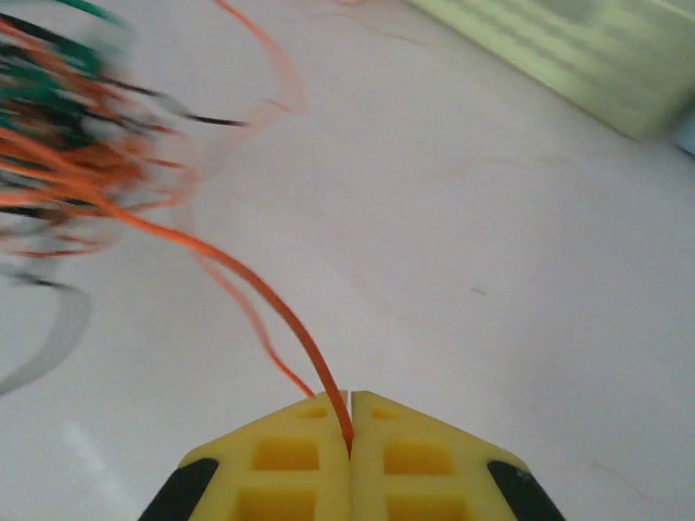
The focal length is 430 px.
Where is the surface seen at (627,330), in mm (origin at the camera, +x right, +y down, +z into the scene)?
(139, 35, 209)

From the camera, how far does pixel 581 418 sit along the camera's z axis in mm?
194

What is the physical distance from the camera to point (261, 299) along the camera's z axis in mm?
226

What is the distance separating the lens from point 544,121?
0.26 metres

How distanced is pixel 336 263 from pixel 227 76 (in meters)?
0.16

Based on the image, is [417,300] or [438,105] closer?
[417,300]

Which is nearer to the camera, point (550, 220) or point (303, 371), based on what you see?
point (303, 371)

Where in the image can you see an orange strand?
(257,284)

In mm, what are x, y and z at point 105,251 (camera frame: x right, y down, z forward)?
(-137, -5, 242)

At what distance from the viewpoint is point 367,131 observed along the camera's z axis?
0.27 meters

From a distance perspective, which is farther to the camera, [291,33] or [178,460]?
[291,33]

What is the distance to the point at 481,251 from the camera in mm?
230

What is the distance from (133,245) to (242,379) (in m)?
0.10

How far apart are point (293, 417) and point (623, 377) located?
0.619 ft

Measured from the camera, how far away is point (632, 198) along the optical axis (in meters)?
0.24

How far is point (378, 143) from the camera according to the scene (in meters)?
0.26

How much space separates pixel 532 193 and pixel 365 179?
9.6cm

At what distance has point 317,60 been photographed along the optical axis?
29.5 cm
